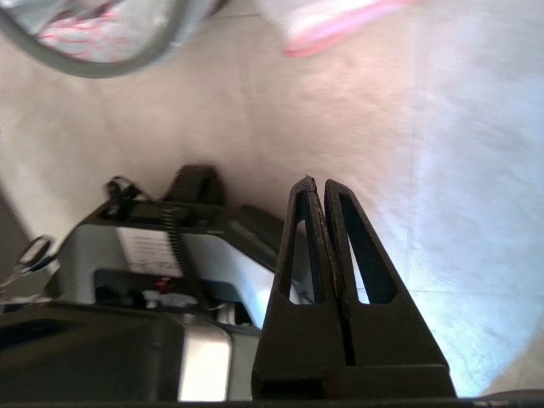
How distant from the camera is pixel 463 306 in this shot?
82.6 centimetres

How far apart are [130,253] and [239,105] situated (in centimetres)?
31.5

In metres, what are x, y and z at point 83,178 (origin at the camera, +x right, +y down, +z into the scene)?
(-0.425, -0.059, 0.857)

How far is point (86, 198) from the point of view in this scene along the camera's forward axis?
0.890 meters

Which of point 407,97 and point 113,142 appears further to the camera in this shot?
point 113,142

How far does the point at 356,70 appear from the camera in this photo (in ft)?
1.911

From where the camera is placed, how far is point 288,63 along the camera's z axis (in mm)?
604

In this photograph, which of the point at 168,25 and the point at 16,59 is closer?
the point at 168,25

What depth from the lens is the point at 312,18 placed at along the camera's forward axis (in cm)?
45.4

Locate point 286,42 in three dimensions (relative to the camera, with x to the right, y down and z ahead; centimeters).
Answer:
(2.2, -23.0, 51.9)

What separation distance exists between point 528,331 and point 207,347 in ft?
2.664

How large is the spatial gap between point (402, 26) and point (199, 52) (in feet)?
1.090

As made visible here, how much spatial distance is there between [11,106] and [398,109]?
2.558 feet

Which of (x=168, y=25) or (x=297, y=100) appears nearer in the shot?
(x=168, y=25)

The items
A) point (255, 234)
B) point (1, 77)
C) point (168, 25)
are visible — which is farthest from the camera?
point (1, 77)

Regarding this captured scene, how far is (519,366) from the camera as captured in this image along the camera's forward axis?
0.890 m

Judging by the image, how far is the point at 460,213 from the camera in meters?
0.699

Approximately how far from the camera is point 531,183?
0.629m

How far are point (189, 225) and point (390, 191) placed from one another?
39.1cm

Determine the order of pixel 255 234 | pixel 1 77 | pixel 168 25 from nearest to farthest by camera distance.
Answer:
pixel 168 25, pixel 255 234, pixel 1 77

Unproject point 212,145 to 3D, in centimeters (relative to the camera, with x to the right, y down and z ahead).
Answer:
(-11.5, -11.5, 72.8)

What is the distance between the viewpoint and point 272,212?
0.784m

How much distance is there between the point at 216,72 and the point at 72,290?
0.466 m
